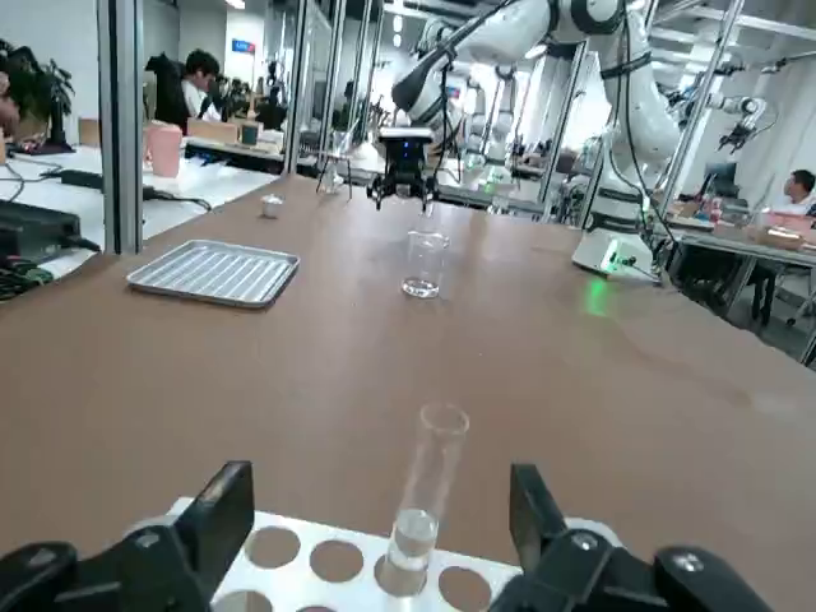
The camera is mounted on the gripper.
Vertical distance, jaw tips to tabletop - 172 mm
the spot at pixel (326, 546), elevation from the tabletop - 95 mm
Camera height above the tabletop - 275 mm
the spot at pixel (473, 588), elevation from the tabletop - 94 mm
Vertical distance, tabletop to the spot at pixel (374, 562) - 95 mm
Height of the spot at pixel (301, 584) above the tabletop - 95 mm
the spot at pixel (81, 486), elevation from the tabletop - 0 mm
